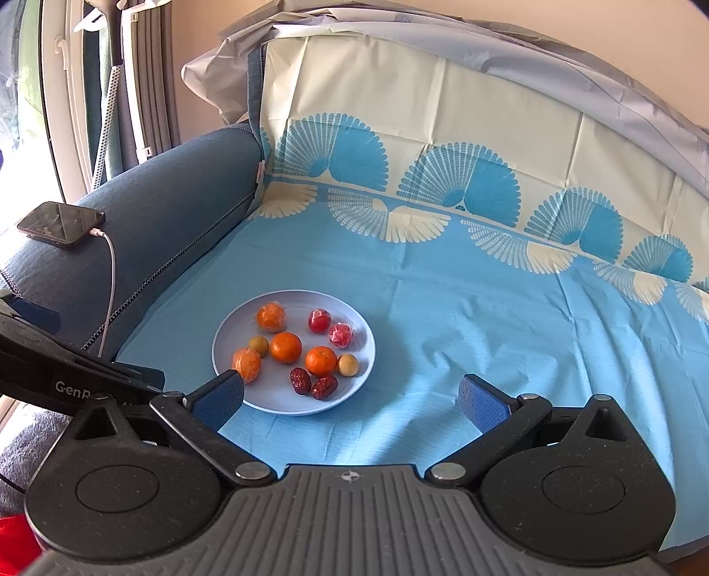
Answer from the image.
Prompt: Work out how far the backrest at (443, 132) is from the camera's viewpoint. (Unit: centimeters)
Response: 60.7

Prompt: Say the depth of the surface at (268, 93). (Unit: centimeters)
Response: 64.6

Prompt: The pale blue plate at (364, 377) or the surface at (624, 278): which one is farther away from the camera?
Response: surface at (624, 278)

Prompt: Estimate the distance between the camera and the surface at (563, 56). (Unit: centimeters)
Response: 46.0

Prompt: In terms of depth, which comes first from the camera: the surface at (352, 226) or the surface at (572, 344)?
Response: surface at (572, 344)

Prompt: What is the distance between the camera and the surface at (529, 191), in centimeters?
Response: 61.7

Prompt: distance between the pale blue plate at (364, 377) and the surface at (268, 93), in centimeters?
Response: 65.9

